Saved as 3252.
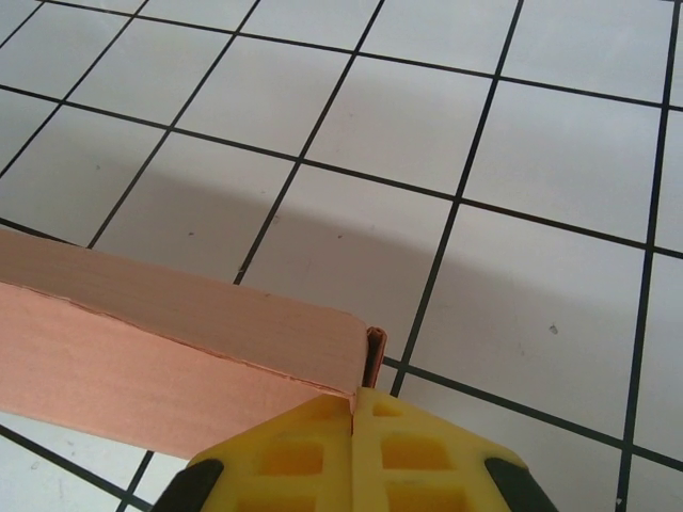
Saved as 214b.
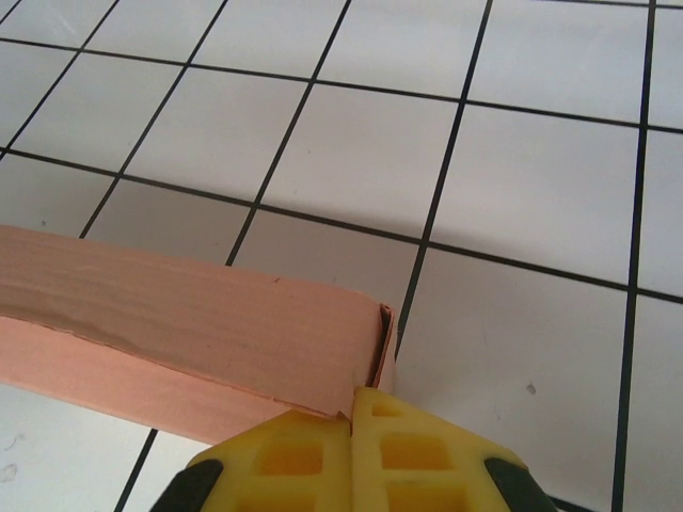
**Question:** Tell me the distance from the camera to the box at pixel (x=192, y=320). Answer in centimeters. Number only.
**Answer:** 10.1

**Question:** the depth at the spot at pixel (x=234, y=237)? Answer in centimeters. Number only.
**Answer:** 24.0

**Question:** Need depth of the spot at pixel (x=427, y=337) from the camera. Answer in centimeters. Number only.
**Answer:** 20.2

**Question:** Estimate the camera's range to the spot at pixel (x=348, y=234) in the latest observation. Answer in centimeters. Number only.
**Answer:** 23.1

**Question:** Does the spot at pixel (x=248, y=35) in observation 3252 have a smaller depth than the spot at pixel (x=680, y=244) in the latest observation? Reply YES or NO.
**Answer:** NO

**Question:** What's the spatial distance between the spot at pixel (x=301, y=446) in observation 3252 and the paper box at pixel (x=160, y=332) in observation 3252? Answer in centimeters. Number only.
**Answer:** 4.1

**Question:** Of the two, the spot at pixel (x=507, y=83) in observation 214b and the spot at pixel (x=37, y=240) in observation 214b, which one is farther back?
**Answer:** spot at pixel (x=507, y=83) in observation 214b

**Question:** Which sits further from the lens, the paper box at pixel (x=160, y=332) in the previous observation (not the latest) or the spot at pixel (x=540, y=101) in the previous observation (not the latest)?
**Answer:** spot at pixel (x=540, y=101) in the previous observation (not the latest)

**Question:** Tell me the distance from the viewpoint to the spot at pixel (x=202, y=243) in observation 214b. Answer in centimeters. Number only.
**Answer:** 24.1

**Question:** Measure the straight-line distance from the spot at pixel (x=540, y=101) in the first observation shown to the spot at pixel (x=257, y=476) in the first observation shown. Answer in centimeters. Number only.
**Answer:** 27.8

